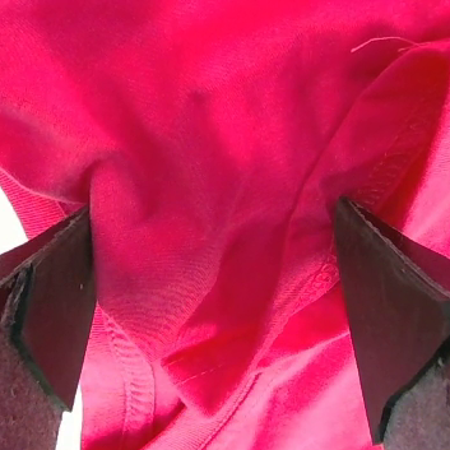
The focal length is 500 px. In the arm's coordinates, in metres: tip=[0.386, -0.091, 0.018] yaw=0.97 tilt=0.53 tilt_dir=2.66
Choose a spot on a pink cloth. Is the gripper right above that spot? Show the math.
Pink cloth: pixel (200, 42)
Going straight down, the gripper lands at: (218, 214)
Offset right in the picture ≈ -0.003 m
Offset up in the picture ≈ 0.051 m
Picture right, in the arm's axes = (cos(yaw), sin(yaw)) = (cos(0.97), sin(0.97)) = (0.565, 0.825)
Picture up, in the arm's axes = (-sin(yaw), cos(yaw)) = (-0.825, 0.565)
Move = offset right × picture right + offset up × picture up = -0.003 × (0.565, 0.825) + 0.051 × (-0.825, 0.565) = (-0.044, 0.026) m
Target = tip + move = (0.386, -0.091) + (-0.044, 0.026) = (0.342, -0.065) m
Length of the move = √((-0.044)² + 0.026²) = 0.051 m
Lined up (within 0.02 m)? 0.051 ≥ 0.02, so no
